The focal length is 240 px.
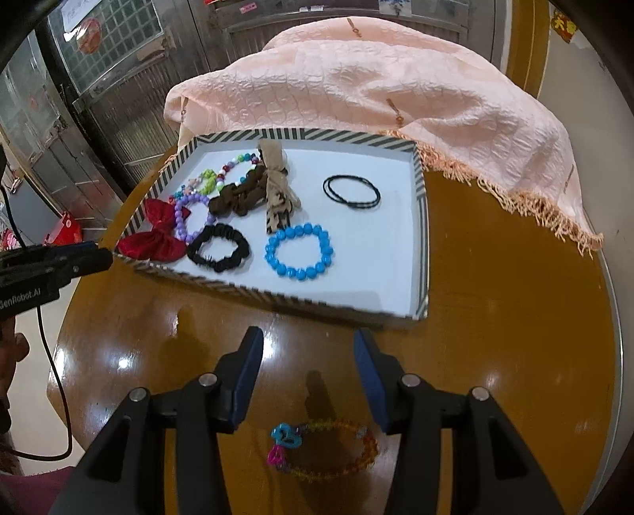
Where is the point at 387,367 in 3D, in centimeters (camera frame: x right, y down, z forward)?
(3.1, 3.7, 8.5)

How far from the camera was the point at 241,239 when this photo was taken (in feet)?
0.775

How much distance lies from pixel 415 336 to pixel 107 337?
0.335 meters

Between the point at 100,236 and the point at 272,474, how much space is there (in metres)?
2.345

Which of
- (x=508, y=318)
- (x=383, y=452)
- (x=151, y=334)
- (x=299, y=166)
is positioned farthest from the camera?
(x=299, y=166)

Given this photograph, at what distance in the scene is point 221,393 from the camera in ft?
0.235

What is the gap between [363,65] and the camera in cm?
26.8

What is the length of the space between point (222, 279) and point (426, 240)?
0.192 m

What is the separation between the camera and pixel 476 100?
0.193m

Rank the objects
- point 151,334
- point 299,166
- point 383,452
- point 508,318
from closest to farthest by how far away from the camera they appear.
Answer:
point 383,452, point 508,318, point 151,334, point 299,166

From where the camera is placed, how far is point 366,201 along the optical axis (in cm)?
25.4

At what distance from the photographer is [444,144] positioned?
28.2 centimetres

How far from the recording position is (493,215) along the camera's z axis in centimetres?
23.3

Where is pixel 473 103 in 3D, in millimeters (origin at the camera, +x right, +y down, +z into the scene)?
(215, -216, 200)

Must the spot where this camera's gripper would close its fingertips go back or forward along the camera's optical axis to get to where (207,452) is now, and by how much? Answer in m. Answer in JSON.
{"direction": "back", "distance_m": 0.083}

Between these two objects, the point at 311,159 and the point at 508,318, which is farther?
the point at 311,159

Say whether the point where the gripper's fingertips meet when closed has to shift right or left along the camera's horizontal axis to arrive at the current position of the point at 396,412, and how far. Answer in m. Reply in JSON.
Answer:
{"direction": "right", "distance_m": 0.028}

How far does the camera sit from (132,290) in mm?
241

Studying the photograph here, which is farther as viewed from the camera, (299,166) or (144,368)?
(299,166)

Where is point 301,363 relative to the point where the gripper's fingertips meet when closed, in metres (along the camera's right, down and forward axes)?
(-0.006, 0.037, 0.055)

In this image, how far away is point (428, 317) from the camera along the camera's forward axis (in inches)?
7.46

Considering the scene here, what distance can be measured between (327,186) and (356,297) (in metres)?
0.140

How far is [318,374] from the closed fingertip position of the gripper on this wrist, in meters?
0.068

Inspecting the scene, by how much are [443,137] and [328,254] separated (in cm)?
26.2

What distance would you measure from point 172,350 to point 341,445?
0.174 metres

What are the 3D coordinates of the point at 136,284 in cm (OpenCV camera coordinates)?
(-20.8, 1.7, 24.4)

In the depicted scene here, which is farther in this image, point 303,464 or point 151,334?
point 151,334
